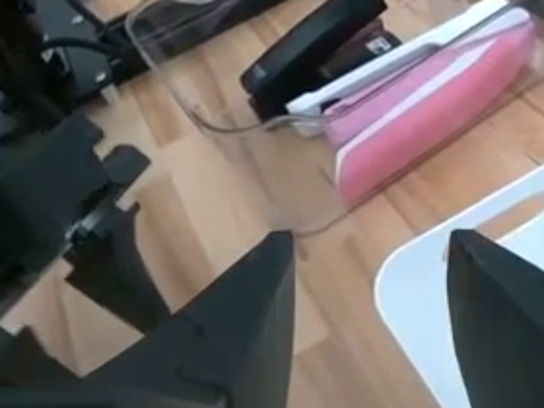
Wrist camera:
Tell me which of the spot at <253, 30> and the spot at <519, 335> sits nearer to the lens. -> The nearer one is the spot at <519, 335>.
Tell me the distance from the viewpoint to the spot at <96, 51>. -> Approximately 54.0 centimeters.
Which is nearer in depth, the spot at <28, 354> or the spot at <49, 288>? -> The closer one is the spot at <28, 354>.
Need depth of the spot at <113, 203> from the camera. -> Its depth is about 33.7 centimeters.
